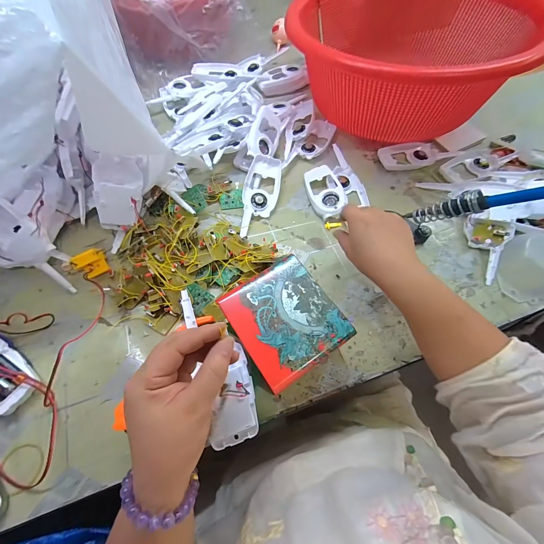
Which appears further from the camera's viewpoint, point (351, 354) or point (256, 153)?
point (256, 153)

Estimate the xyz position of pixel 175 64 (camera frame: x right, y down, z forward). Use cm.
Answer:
(-21.1, -45.4, 59.1)

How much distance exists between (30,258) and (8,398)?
0.182 metres

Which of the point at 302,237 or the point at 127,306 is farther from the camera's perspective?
the point at 302,237

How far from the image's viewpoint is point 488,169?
50.4cm

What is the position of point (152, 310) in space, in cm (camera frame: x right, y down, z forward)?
(-16.6, 5.4, 37.5)

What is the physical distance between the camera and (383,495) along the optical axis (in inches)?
9.34

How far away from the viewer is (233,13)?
56.4cm

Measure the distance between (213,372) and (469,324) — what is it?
0.255 metres

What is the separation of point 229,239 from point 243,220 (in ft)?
0.157

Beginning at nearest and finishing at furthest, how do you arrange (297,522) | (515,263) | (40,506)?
(297,522), (40,506), (515,263)

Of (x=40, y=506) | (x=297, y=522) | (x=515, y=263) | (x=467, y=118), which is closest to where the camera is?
(x=297, y=522)

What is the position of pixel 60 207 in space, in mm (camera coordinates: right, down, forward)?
(-325, -99, 414)

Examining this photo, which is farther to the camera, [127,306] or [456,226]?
[456,226]

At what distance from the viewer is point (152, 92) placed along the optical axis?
1.950 feet

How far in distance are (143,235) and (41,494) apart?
331 mm

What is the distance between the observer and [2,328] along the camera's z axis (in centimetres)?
36.7

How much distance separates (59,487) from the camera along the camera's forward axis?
0.301 m

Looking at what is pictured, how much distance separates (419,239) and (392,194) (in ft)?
0.340

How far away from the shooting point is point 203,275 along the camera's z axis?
0.399 meters

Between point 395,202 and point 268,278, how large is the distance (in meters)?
0.308

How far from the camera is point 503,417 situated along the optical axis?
0.257m

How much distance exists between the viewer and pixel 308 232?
17.77 inches
